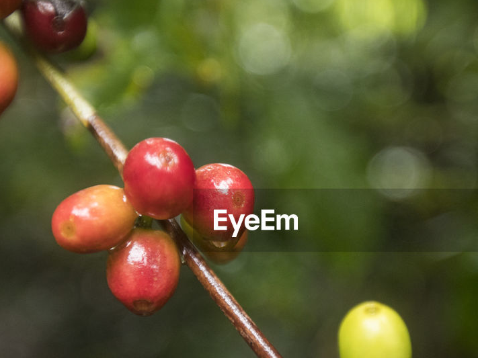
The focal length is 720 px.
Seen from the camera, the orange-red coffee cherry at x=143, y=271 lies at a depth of 124 millimetres.
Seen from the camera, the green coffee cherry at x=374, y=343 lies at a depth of 120 millimetres.
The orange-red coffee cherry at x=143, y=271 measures 13 millimetres across.
